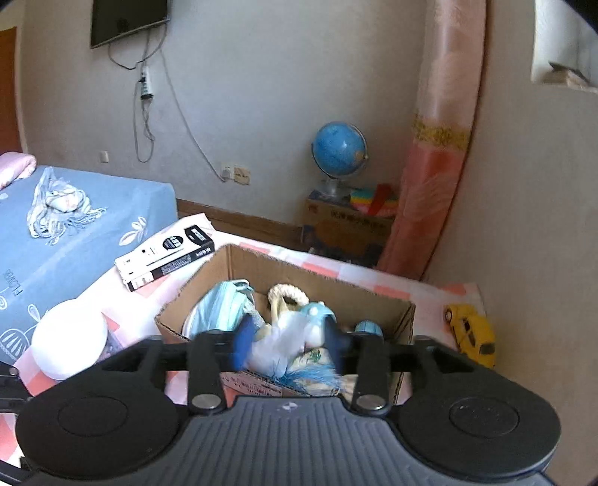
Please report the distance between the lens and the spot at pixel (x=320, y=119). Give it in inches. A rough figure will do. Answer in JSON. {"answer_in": 41}
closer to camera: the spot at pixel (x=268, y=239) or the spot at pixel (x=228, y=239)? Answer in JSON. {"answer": "spot at pixel (x=228, y=239)"}
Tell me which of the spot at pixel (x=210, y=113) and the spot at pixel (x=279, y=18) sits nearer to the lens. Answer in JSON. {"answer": "spot at pixel (x=279, y=18)"}
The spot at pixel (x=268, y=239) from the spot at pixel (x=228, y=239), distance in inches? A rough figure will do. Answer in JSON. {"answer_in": 37}
